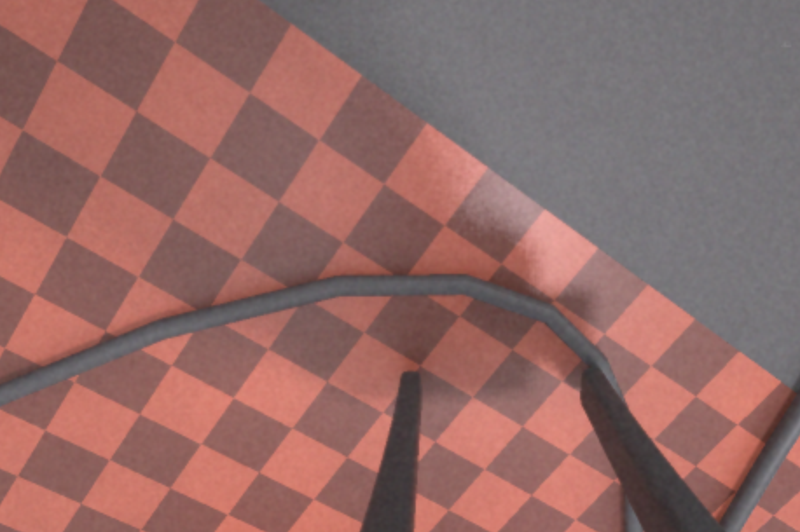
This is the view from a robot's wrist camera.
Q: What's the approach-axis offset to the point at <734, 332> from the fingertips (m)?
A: 0.009 m
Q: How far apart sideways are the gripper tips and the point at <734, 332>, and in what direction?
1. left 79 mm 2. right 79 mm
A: 2. right 79 mm
